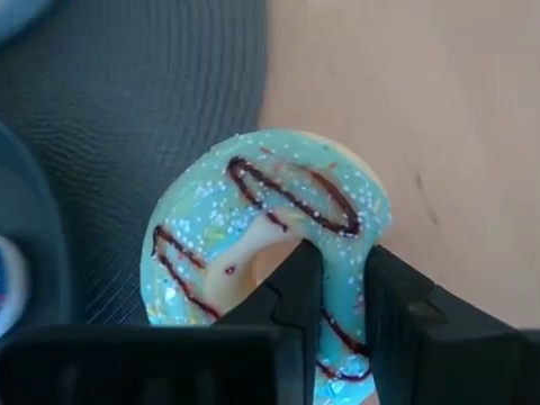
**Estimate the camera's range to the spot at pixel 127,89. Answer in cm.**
It's roughly 17.0 centimetres from the lens.

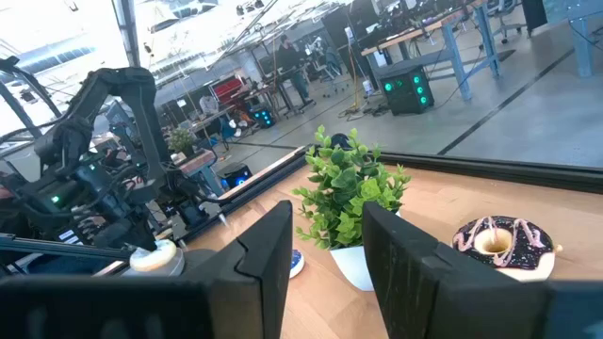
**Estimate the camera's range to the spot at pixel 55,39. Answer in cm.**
It's roughly 352.4 centimetres from the lens.

